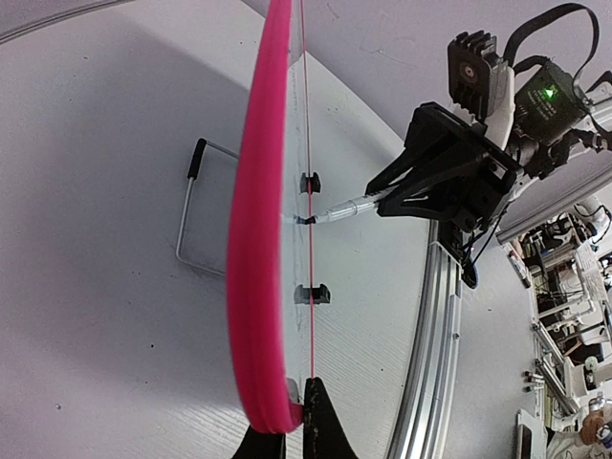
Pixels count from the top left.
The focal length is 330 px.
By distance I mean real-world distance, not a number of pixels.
**Question:** distance pixel column 566, row 220 and pixel column 125, row 416
**Answer:** Around 423.2 centimeters.

**Question:** is pixel column 125, row 416 closer than 50 centimeters to the camera
**Answer:** Yes.

**Question:** How far into the scene is pixel column 360, row 275, counting from the camera?
**Answer:** Around 43.1 centimeters.

**Question:** Could you estimate how far pixel column 114, row 198 is from the camera?
**Answer:** Around 28.5 centimeters.

**Question:** What is the direct line distance between pixel column 114, row 198 and pixel column 360, row 275?
**Answer:** Around 31.6 centimeters.

**Question:** Determine whether pixel column 566, row 220 is positioned at a distance of less than 130 centimeters from the camera.
**Answer:** No.

